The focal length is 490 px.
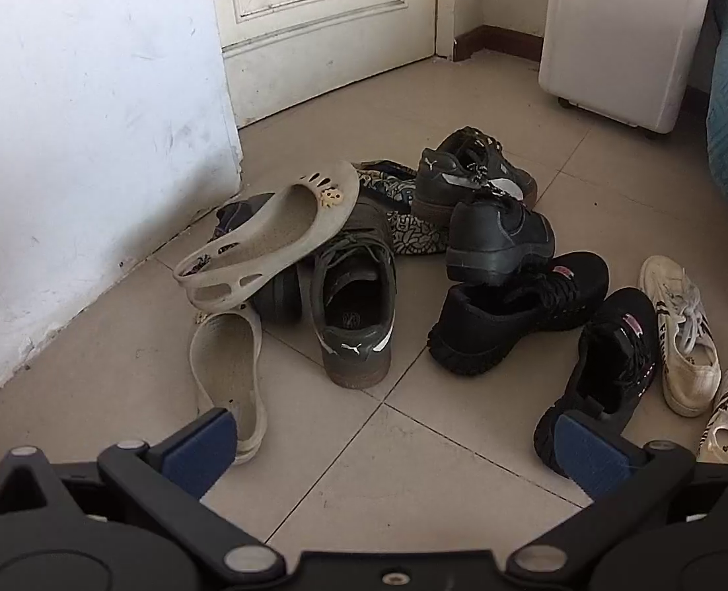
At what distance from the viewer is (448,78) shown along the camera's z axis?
1181 millimetres

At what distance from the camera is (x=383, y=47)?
115.8 centimetres

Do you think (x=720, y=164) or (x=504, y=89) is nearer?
(x=720, y=164)

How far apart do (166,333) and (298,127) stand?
57.5 cm

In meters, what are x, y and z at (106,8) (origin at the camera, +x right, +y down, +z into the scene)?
(-0.334, -0.363, 0.487)

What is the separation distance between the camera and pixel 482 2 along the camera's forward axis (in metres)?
1.24

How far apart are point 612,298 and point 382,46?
908 mm

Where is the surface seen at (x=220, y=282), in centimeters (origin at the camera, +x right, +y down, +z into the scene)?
(-16.0, -1.5, 53.4)

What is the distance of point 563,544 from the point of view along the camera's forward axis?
0.198ft

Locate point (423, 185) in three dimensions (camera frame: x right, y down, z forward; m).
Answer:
(0.078, -0.144, 0.638)

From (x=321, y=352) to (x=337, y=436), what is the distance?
9.6 centimetres

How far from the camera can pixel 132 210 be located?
676 mm

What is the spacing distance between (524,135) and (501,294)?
1.865 ft

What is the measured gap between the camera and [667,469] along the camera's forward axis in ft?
0.25

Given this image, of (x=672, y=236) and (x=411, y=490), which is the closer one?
(x=411, y=490)

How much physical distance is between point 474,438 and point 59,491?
47.7cm

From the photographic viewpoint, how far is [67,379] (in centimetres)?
57.8

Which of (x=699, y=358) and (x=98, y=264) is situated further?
(x=98, y=264)

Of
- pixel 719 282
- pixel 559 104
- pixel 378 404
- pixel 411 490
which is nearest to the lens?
pixel 411 490

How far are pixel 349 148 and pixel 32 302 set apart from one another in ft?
2.09

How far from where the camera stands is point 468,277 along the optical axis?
0.53 meters

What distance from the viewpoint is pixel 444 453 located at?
49.0 centimetres

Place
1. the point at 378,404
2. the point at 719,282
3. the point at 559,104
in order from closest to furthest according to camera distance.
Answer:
the point at 378,404 < the point at 719,282 < the point at 559,104
